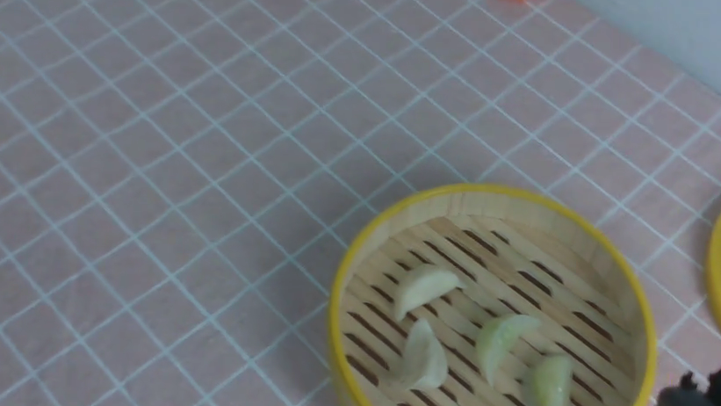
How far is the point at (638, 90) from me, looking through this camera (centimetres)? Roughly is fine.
72 centimetres
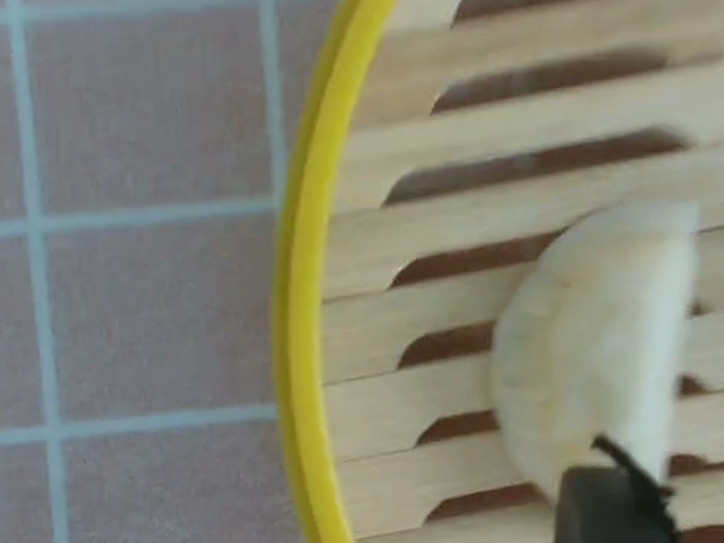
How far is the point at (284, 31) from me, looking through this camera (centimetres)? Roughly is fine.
25 centimetres
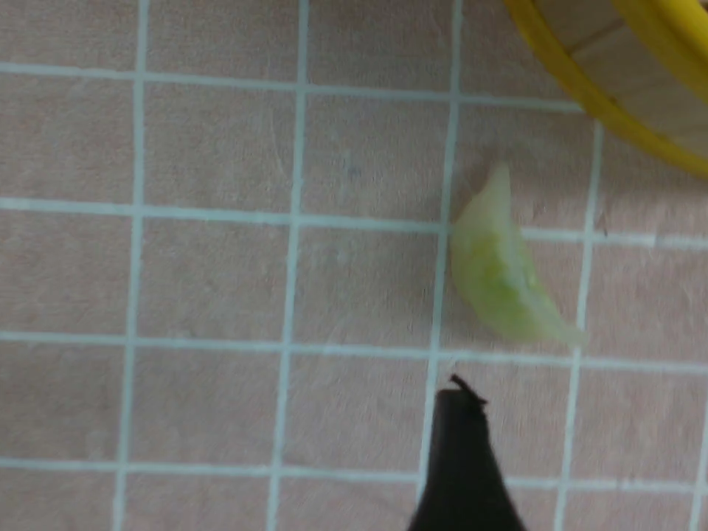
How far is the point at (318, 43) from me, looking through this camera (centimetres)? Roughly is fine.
21 centimetres
